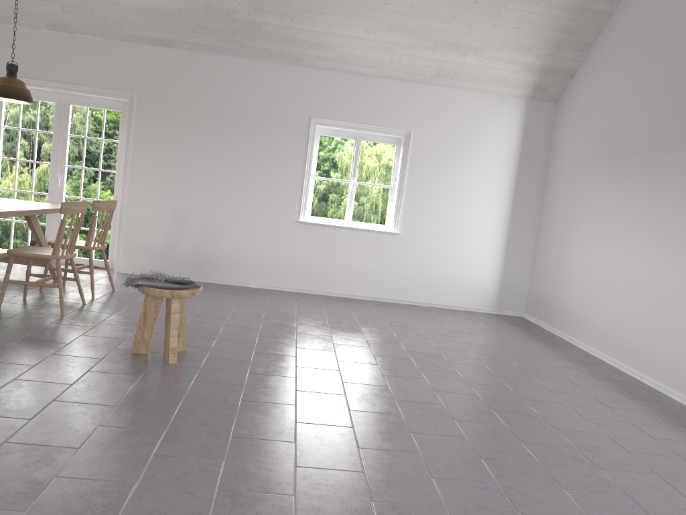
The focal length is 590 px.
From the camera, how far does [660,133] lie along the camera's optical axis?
16.5 ft

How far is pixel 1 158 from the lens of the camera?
22.8ft

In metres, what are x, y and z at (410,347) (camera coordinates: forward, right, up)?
(5.05, 0.58, -0.77)

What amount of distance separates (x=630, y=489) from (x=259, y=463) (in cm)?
172

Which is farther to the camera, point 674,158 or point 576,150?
point 576,150

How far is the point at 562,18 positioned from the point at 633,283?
2876 millimetres

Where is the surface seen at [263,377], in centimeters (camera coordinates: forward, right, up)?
(375, -50, -76)

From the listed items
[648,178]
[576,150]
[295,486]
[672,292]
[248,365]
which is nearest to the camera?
[295,486]

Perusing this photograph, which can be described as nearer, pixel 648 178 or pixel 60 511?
pixel 60 511

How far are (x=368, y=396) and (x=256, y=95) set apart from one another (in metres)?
4.42

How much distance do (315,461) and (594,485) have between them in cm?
130

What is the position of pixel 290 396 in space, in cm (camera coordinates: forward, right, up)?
(346, -31, -81)

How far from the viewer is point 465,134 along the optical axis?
7.14 m

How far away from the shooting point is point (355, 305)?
6.76 metres

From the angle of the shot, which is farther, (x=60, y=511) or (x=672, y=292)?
(x=672, y=292)

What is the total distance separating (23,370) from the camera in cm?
335

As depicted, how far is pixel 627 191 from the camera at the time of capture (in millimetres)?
5434

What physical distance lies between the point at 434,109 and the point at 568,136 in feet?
5.11

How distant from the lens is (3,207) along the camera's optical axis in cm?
509

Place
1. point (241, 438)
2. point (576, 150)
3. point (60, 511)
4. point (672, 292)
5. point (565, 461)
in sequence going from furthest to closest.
point (576, 150) → point (672, 292) → point (565, 461) → point (241, 438) → point (60, 511)

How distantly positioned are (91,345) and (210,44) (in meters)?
4.05

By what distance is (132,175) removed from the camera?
6.89 m

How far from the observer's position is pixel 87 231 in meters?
7.13
